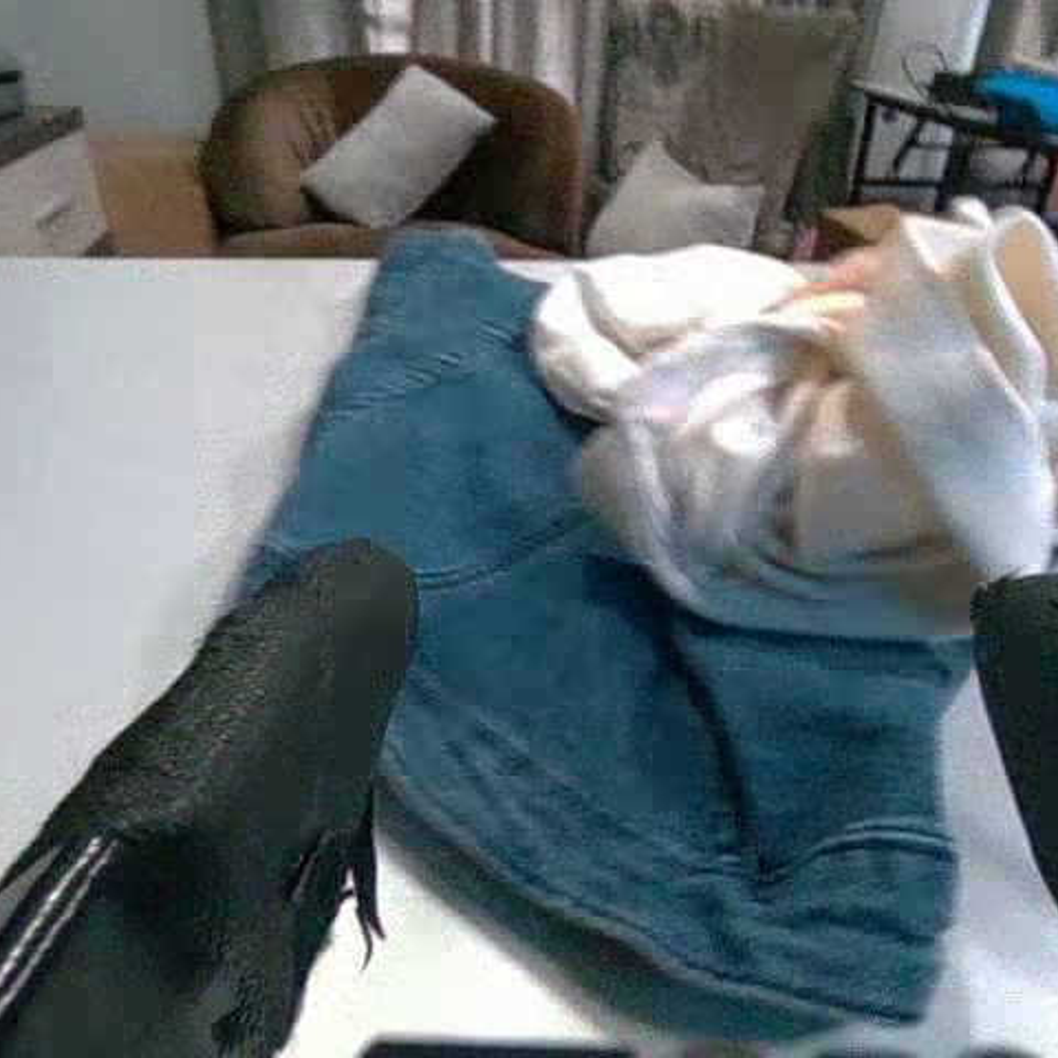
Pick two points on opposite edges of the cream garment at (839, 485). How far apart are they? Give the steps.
Physical size ≈ 9.8 cm
Edges: (813, 287), (860, 636)
Size in the image = sqrt((860 - 813)^2 + (636 - 287)^2) = 352 px
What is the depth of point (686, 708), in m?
0.23
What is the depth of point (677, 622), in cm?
24.5
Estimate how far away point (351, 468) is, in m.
0.32
